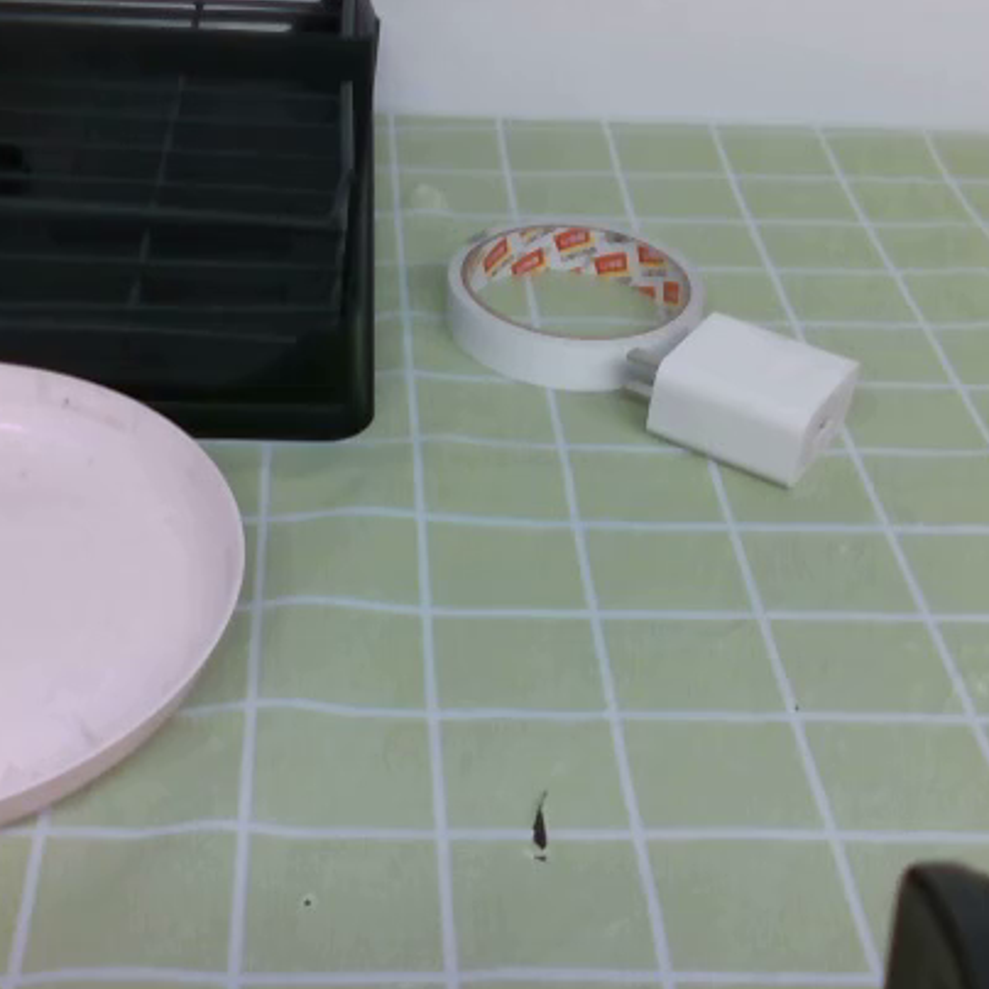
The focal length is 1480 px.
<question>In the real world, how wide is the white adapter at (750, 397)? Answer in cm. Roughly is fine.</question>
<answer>5 centimetres</answer>
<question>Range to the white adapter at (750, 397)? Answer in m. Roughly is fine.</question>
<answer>0.46 metres</answer>
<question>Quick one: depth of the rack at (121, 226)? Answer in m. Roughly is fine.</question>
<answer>0.51 metres</answer>
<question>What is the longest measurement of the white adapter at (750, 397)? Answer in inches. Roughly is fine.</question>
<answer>3 inches</answer>
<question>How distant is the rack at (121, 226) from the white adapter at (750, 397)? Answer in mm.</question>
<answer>219 millimetres</answer>
